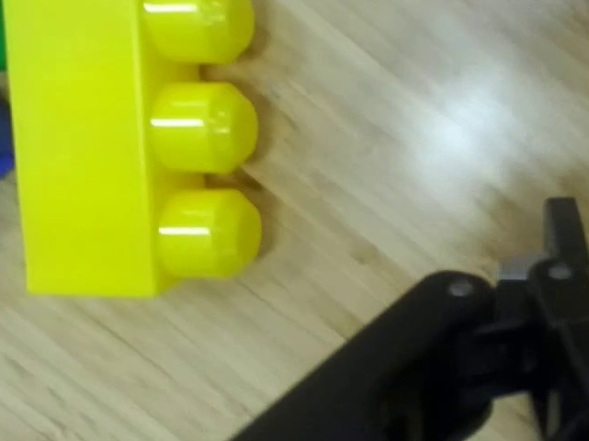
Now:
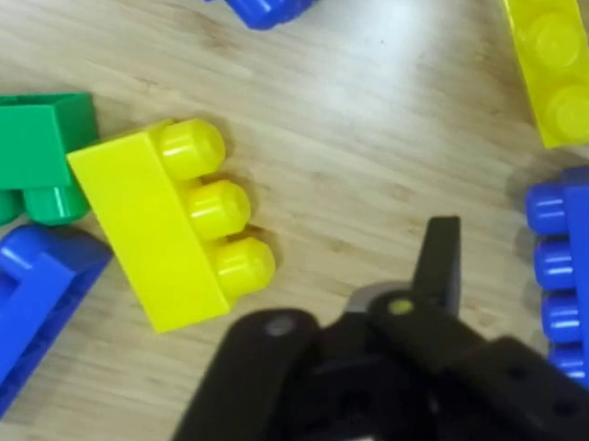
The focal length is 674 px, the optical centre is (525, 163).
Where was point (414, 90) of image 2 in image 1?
[573, 44]
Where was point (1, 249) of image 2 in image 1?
out of view
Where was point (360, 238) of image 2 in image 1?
[403, 255]
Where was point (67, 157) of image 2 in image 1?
out of view
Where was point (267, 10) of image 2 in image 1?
out of view
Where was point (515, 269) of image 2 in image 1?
out of view
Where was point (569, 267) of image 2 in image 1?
out of view
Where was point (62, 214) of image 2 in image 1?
out of view
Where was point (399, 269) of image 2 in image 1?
hidden
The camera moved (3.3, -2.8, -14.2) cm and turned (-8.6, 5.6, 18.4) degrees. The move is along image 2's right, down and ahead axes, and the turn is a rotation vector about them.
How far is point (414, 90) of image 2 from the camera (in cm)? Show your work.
Match in image 1: (573, 44)
Lens distortion: small
Without the rotation = (573, 44) rotated by (8.6, -5.6, -18.4) degrees = (450, -61)
Shift in y = -61 - 90 = -151 px
Pixels from centre = -61 - 163 = -224 px
Depth = (focal length · move down - pixels from centre · move ahead) / shift = (674 · (-2.8) - (-224) · (-14.2)) / (-151) = (-1887.2 - 3180.8) / (-151) = -5068 / (-151) = 33.6 cm
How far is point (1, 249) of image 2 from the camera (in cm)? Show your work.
Match in image 1: out of view, so can't triangulate
Depth ≈ 30.8 cm
